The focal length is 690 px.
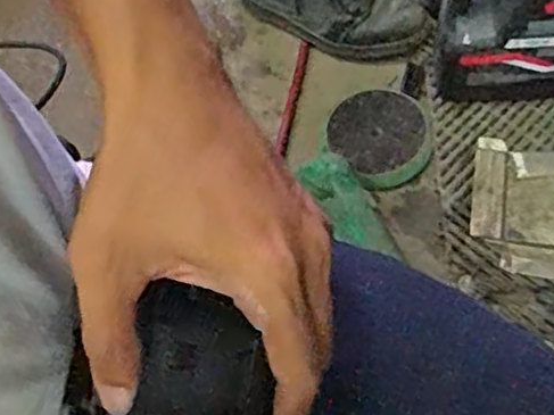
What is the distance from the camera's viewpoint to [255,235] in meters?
0.264

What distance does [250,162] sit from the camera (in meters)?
0.277

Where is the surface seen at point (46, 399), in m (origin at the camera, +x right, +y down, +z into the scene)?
(-0.117, 0.097, 0.346)

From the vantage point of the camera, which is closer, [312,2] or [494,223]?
[494,223]

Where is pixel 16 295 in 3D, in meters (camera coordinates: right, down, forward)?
(-0.122, 0.041, 0.324)

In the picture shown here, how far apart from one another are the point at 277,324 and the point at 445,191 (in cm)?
62.0

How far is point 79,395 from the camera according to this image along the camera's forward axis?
1.179 feet

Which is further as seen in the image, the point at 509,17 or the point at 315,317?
the point at 509,17

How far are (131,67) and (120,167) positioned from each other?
0.041 metres

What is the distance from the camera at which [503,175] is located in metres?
0.832

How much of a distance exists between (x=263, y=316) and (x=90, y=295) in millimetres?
67

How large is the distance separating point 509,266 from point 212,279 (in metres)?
0.594

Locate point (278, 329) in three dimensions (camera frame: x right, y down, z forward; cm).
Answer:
(0.0, 4.7, 26.3)

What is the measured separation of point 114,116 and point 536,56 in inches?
25.67

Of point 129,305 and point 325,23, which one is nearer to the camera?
point 129,305

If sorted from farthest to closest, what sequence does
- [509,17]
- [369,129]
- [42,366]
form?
[369,129] > [509,17] > [42,366]

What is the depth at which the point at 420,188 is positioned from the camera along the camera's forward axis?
0.854m

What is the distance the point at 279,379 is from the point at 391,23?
0.728m

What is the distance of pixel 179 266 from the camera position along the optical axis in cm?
26.9

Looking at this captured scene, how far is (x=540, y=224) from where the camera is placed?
2.622 feet

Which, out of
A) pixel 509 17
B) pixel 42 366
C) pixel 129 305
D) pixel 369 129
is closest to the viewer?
pixel 129 305

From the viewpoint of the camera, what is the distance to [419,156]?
2.832 ft

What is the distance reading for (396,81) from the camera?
96.7 centimetres
